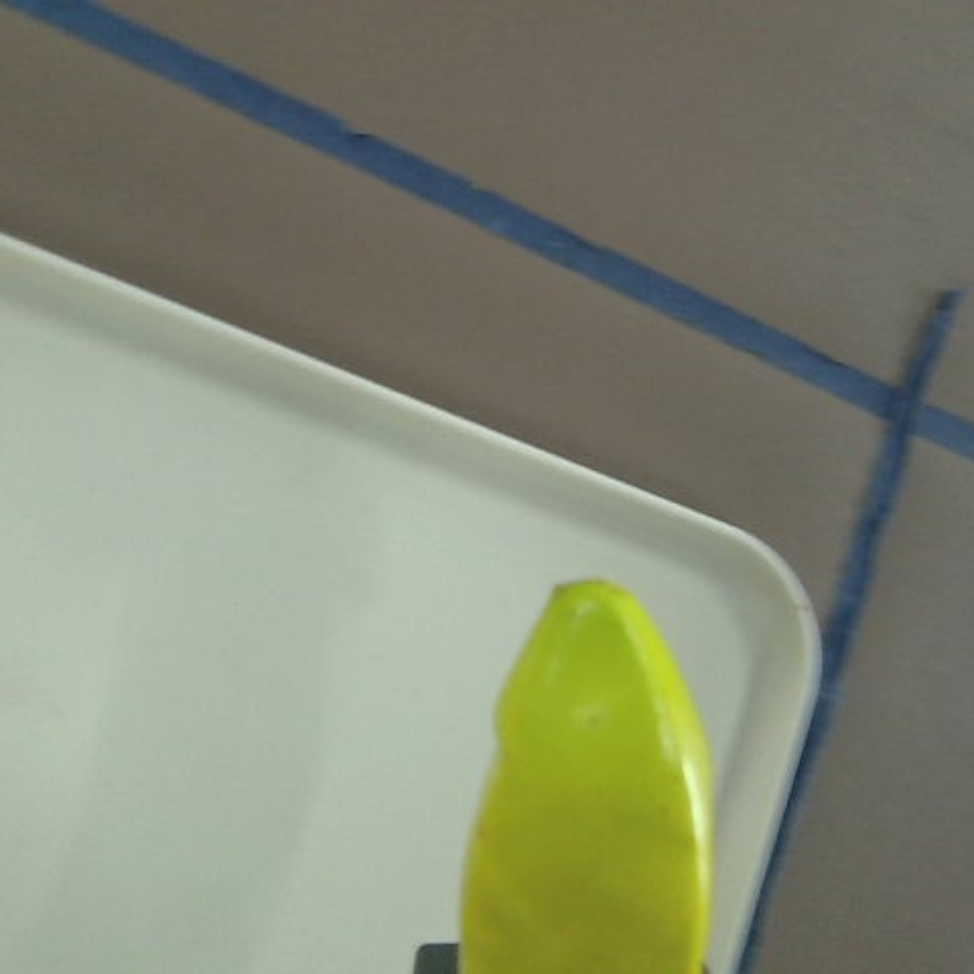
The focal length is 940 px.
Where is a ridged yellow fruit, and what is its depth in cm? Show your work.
Position in the image: (587, 871)
Endpoints: (489, 775), (708, 784)
Size in pixels = √((708 - 489)² + (784 - 775)²) = 219 px
Actual size ≈ 2.7 cm
Distance = focal length × actual size / size in pixels = 940 × 2.7 / 219 = 11.6 cm
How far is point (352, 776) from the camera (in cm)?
21.4
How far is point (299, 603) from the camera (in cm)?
21.3
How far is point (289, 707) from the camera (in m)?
0.212
